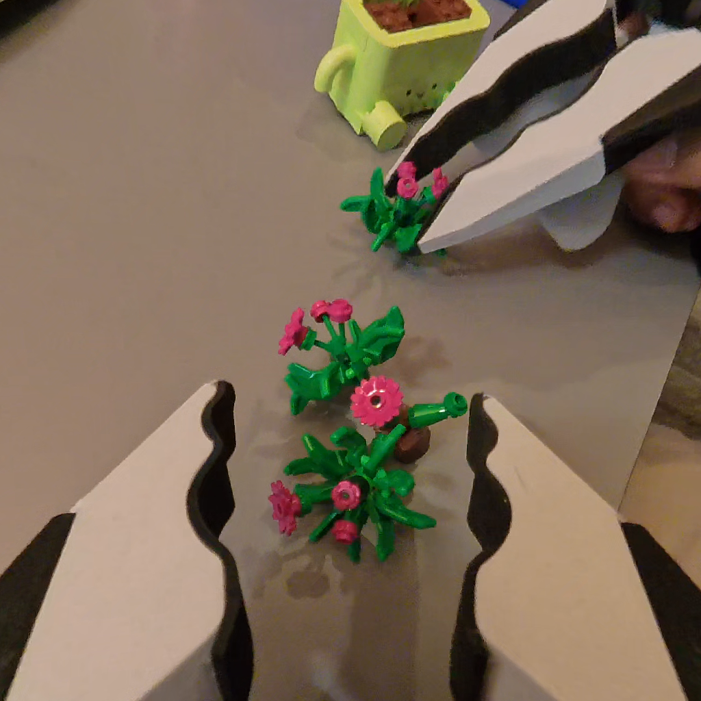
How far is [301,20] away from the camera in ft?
1.077

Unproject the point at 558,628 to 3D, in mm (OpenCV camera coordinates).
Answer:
(28, 37, 67)

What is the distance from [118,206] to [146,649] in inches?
7.79

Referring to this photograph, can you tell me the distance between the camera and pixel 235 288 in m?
0.215

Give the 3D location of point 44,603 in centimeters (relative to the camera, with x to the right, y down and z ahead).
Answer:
(-4.2, 3.5, 7.2)

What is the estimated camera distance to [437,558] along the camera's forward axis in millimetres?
165

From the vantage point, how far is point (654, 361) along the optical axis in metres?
0.230

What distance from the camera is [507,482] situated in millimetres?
97

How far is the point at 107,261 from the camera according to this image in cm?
21.2

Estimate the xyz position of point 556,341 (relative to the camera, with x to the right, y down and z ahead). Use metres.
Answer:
(0.085, 0.000, 0.227)

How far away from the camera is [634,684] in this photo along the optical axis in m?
0.059

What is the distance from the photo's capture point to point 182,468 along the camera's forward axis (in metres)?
0.100

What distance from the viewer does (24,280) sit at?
20.1 centimetres
